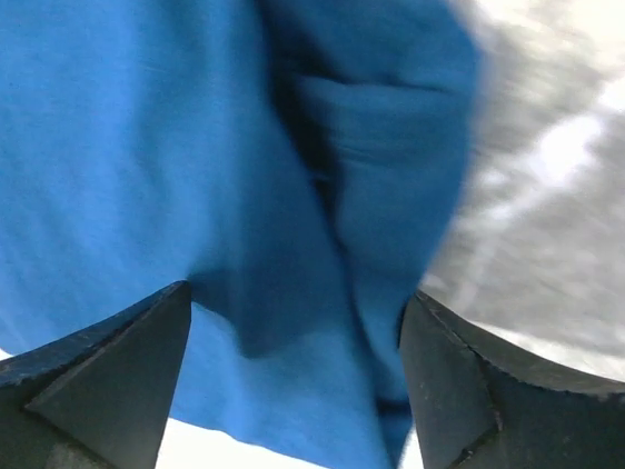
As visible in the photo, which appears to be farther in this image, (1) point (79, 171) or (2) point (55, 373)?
(1) point (79, 171)

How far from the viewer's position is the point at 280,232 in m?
0.119

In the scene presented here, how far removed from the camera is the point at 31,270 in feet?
0.587

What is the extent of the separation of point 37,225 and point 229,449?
0.174m

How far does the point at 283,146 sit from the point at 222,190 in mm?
20

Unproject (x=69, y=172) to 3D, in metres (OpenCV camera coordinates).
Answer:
(-0.080, -0.020, 0.142)

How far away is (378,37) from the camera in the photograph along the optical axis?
0.104m

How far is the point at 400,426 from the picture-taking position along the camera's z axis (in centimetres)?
15.6

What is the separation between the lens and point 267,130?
0.343 feet

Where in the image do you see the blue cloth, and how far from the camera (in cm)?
(141, 140), 11.4 cm

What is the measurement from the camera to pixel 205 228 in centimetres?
12.3

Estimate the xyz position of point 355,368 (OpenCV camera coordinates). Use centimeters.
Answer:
(1.4, 4.3, 14.0)

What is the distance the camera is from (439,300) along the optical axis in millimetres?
146

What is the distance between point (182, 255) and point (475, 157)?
9.0cm

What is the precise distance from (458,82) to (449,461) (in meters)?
0.085

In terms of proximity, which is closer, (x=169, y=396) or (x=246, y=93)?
(x=246, y=93)

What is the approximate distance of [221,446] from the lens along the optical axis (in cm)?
26.4
